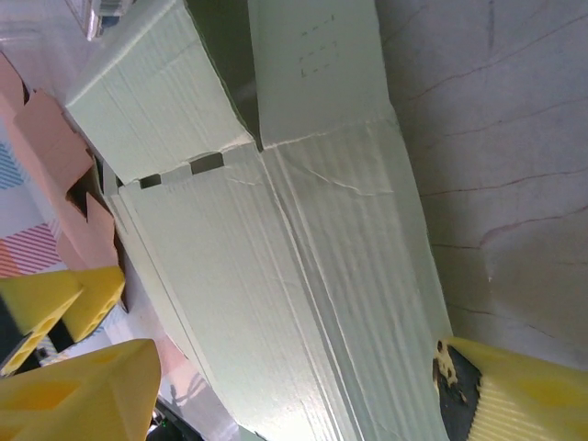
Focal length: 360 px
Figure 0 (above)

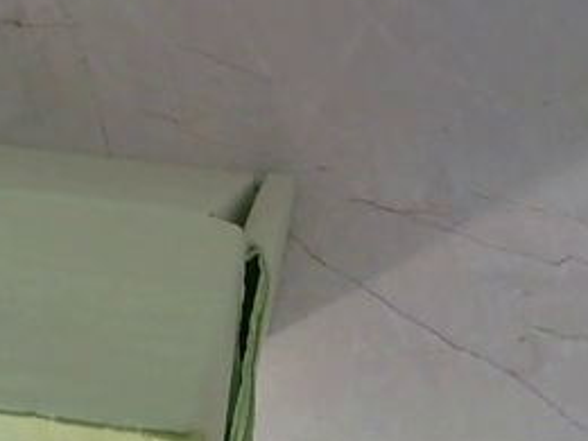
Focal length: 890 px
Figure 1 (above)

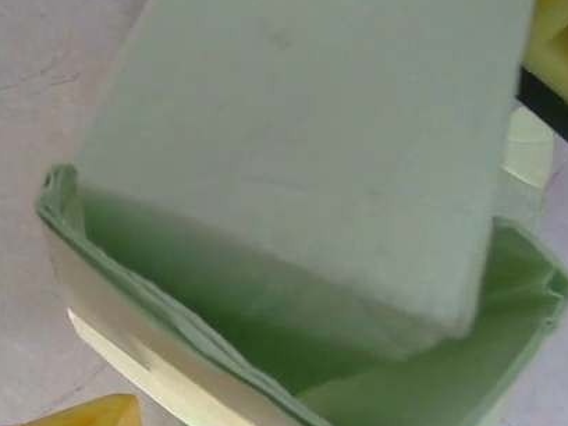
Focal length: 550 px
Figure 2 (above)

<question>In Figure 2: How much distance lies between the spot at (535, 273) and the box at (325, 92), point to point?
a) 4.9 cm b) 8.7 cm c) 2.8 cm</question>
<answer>a)</answer>
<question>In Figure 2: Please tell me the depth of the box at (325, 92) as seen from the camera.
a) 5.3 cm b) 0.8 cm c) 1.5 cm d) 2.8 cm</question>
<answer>a)</answer>
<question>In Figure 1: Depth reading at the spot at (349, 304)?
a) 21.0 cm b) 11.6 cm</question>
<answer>a)</answer>
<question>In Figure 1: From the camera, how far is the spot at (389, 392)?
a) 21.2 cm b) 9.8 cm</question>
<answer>a)</answer>
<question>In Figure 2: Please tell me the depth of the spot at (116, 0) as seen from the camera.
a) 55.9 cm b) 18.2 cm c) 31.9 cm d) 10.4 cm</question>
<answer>b)</answer>
